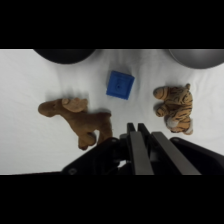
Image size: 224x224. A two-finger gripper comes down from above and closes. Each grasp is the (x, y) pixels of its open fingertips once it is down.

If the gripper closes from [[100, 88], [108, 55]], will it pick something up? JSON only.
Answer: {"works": false, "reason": "slips"}

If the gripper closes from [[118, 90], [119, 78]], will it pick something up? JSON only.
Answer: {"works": false, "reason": "too_narrow"}

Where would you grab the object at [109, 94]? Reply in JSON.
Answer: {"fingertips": [[104, 80], [133, 88]]}

